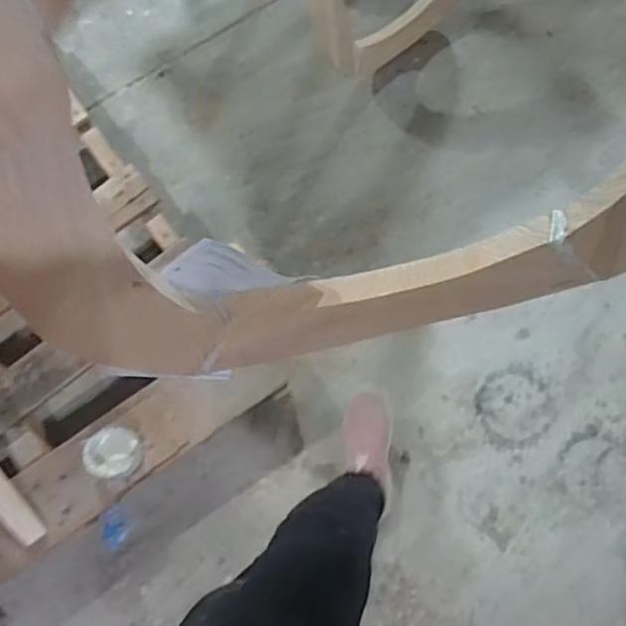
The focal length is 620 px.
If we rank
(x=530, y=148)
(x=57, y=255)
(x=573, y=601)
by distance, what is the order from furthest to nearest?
(x=530, y=148) → (x=573, y=601) → (x=57, y=255)

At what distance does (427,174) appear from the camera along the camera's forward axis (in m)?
1.352

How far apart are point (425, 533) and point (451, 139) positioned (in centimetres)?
83.5

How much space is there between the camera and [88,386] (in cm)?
118.5

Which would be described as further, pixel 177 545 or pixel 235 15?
pixel 235 15

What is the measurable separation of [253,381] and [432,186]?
583mm

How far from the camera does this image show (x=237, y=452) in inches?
46.61

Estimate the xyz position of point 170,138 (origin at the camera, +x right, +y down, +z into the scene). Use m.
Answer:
(-0.320, -0.392, 1.385)

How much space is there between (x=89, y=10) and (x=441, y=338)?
111.8 centimetres

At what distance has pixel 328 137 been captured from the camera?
4.448ft

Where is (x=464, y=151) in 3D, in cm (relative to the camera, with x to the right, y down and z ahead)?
(33.6, -35.8, 136.7)

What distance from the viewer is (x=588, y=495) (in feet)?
3.825

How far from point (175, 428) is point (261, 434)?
0.581 ft

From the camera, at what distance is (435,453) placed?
46.54 inches

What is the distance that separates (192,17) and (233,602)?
4.418 feet

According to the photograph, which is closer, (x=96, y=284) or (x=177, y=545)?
(x=96, y=284)

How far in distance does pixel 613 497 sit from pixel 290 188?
2.889 feet

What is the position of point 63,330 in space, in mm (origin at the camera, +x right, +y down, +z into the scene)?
(-162, 11, 401)

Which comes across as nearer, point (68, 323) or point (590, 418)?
point (68, 323)

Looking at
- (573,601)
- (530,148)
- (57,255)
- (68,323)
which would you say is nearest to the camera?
(57,255)

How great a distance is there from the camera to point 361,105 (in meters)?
1.382

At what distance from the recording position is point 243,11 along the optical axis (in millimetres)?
1487

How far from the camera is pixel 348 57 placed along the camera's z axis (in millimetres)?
1256
